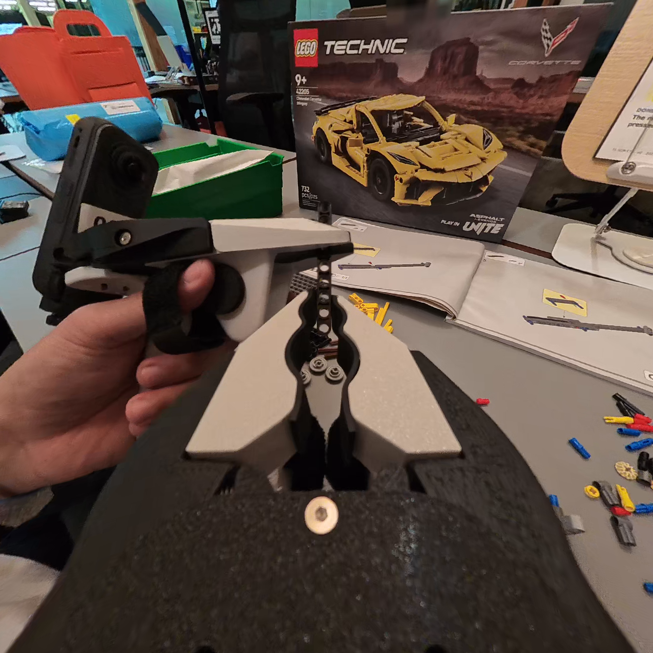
Give me the depth of point (x=364, y=178).
[A] 48.3 cm
[B] 104.8 cm
[C] 227.4 cm
[D] 22.2 cm
[A] 48.3 cm
how far away is point (x=22, y=520) from the camera in this shot
[A] 38.2 cm
[B] 56.7 cm
[B] 56.7 cm
Point (x=364, y=178) is how far from point (x=521, y=106)?
[A] 22.7 cm
[B] 34.6 cm
[A] 22.7 cm
Find out if point (x=521, y=106) is farther than 70 cm from the camera
[A] Yes
[B] No
[B] No
Camera-to-point (x=416, y=93) range?
[A] 38.2 cm
[B] 69.2 cm
[C] 21.1 cm
[D] 125.3 cm
[A] 38.2 cm
If I'm looking through this camera, how far away is point (x=50, y=1)?
[A] 894.1 cm
[B] 1719.8 cm
[C] 464.8 cm
[C] 464.8 cm
Straight-line distance, point (x=22, y=520) to point (x=515, y=503)?
[A] 168.2 cm
[B] 91.9 cm
[B] 91.9 cm
